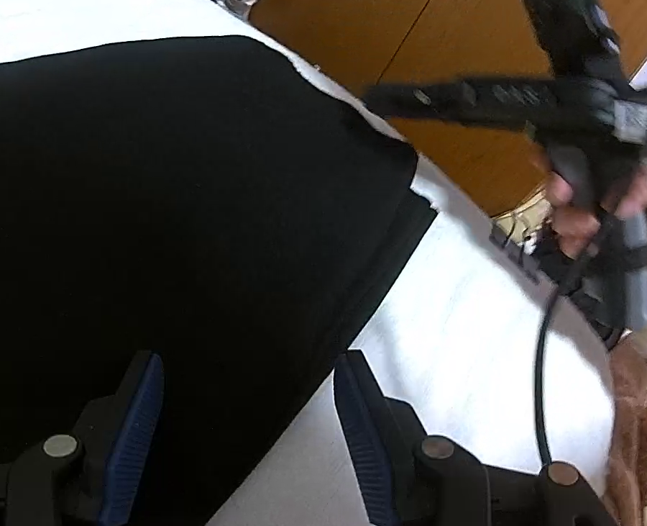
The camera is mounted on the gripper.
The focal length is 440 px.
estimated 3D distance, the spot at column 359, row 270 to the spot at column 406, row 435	108mm.
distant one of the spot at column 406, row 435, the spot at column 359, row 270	The spot at column 359, row 270.
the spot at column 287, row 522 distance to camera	115mm.
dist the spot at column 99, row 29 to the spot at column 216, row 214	160mm.
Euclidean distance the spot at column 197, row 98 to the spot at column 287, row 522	185mm.
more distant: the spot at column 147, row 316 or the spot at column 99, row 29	The spot at column 99, row 29.
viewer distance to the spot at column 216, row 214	163mm.
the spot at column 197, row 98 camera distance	198mm.
